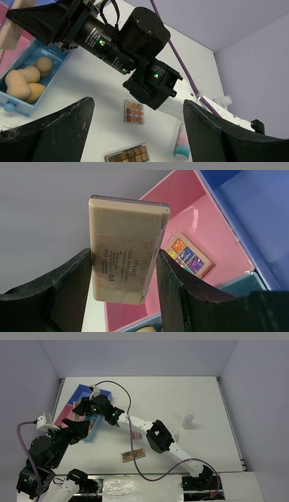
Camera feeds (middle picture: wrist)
[INFO] side offset the small palette at (x=186, y=256): 0.077 m to the right
[INFO] end effector to the small palette at (x=186, y=256) axial: 0.064 m
